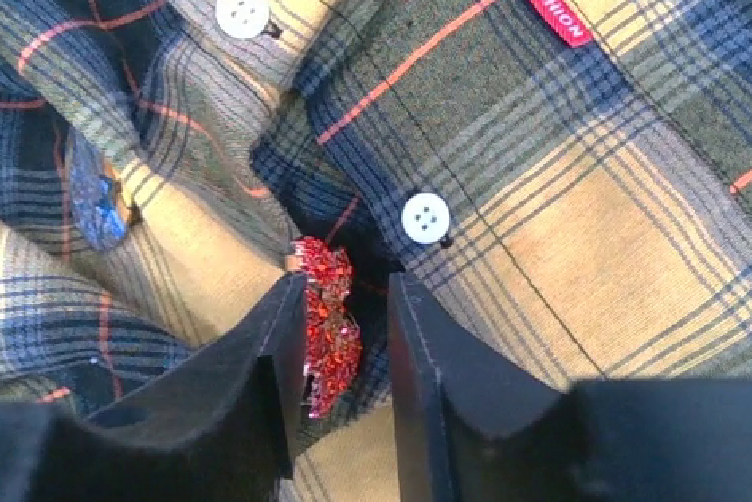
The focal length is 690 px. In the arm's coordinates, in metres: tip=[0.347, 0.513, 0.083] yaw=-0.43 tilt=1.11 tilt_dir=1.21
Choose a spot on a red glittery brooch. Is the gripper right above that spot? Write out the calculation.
Red glittery brooch: at (324, 322)
Where the gripper would land: (335, 292)
Offset right in the picture ~ -0.003 m
Offset up in the picture ~ -0.007 m
Picture right, in the arm's axes = (cos(yaw), sin(yaw)) = (cos(-0.43), sin(-0.43)) = (0.909, -0.417)
Picture up, in the arm's axes = (-sin(yaw), cos(yaw)) = (0.417, 0.909)
Move = offset right * picture right + offset up * picture up = -0.003 * (0.909, -0.417) + (-0.007) * (0.417, 0.909) = (-0.006, -0.005) m
New position = tip + move = (0.347, 0.513) + (-0.006, -0.005) = (0.341, 0.508) m
Length of the move = sqrt((-0.006)**2 + (-0.005)**2) = 0.008 m
Lined up (within 0.02 m)? 0.008 < 0.02, so yes
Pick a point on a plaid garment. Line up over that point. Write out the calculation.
Plaid garment: at (666, 176)
Where the gripper would land: (335, 292)
Offset right in the picture ~ 0.077 m
Offset up in the picture ~ 0.022 m
Picture right, in the arm's axes = (cos(yaw), sin(yaw)) = (cos(-0.43), sin(-0.43)) = (0.909, -0.417)
Picture up, in the arm's axes = (-sin(yaw), cos(yaw)) = (0.417, 0.909)
Move = offset right * picture right + offset up * picture up = 0.077 * (0.909, -0.417) + 0.022 * (0.417, 0.909) = (0.079, -0.012) m
New position = tip + move = (0.347, 0.513) + (0.079, -0.012) = (0.426, 0.501) m
Length of the move = sqrt(0.079**2 + (-0.012)**2) = 0.080 m
Already lined up (within 0.02 m)? 0.080 >= 0.02, so no
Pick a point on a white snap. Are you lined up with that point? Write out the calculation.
White snap: at (424, 217)
Where the gripper would land: (335, 292)
Offset right in the picture ~ 0.023 m
Offset up in the picture ~ 0.017 m
Picture right, in the arm's axes = (cos(yaw), sin(yaw)) = (cos(-0.43), sin(-0.43)) = (0.909, -0.417)
Picture up, in the arm's axes = (-sin(yaw), cos(yaw)) = (0.417, 0.909)
Move = offset right * picture right + offset up * picture up = 0.023 * (0.909, -0.417) + 0.017 * (0.417, 0.909) = (0.028, 0.006) m
New position = tip + move = (0.347, 0.513) + (0.028, 0.006) = (0.375, 0.519) m
Length of the move = sqrt(0.028**2 + 0.006**2) = 0.029 m
Lined up (within 0.02 m)? 0.029 >= 0.02, so no
